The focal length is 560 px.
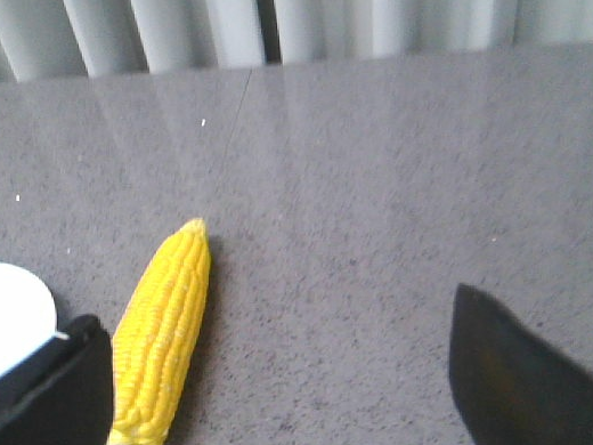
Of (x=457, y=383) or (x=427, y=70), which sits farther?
(x=427, y=70)

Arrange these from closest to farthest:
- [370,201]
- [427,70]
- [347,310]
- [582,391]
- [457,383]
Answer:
[582,391] < [457,383] < [347,310] < [370,201] < [427,70]

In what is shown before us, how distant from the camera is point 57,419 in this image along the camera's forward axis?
0.089 meters

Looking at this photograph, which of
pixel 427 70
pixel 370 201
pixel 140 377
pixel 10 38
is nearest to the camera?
pixel 140 377

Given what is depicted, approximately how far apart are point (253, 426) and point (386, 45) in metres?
0.502

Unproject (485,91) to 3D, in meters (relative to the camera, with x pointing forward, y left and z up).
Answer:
(0.592, -0.197, 0.137)

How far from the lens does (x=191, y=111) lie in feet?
2.046

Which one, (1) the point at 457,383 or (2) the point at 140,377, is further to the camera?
(2) the point at 140,377

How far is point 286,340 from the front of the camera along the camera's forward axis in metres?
0.369

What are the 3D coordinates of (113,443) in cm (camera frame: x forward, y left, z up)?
(28.9, 9.3, -11.2)

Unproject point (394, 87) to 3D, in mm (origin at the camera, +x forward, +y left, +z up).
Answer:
(619, -107, 149)

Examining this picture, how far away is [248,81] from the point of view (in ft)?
2.193

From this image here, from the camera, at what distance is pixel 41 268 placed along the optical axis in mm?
445

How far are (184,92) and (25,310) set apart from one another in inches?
13.63

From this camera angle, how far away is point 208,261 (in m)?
0.393

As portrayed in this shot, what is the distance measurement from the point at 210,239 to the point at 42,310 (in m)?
0.133

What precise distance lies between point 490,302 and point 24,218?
0.476m

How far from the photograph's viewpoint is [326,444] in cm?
31.4

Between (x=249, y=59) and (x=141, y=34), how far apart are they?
0.458 ft

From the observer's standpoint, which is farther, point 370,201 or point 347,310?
point 370,201

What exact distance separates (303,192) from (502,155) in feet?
0.582

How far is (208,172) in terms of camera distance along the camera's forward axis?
526mm

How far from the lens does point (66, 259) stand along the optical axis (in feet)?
1.479
